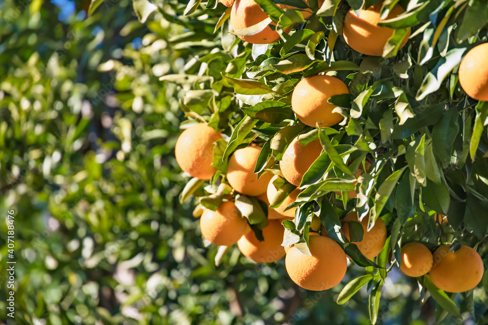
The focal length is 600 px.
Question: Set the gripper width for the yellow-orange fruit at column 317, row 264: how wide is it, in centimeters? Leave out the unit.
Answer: 8.2

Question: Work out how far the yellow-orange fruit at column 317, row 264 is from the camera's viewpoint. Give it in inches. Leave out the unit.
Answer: 31.2

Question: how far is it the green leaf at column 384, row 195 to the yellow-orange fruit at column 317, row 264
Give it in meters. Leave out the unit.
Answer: 0.138

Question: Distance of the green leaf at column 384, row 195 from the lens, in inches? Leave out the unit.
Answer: 28.4

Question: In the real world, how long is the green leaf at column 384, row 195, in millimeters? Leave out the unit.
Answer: 88

